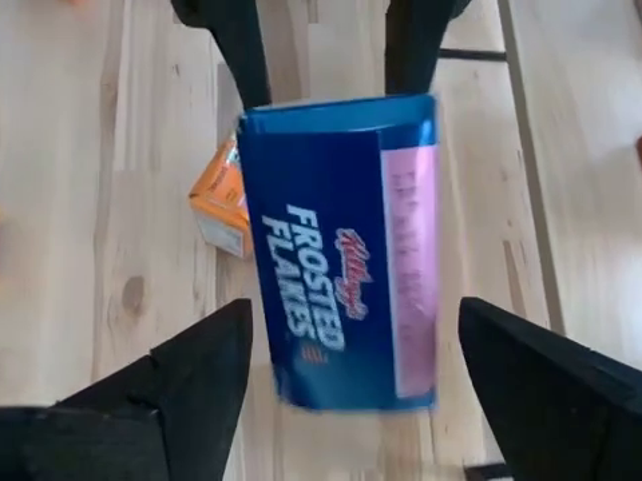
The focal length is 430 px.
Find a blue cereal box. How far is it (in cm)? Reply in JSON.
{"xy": [336, 158], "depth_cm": 8.2}
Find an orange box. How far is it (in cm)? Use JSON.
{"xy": [218, 198], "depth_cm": 25.2}
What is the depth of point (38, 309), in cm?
33.8
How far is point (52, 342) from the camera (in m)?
0.334
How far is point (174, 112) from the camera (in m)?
0.393
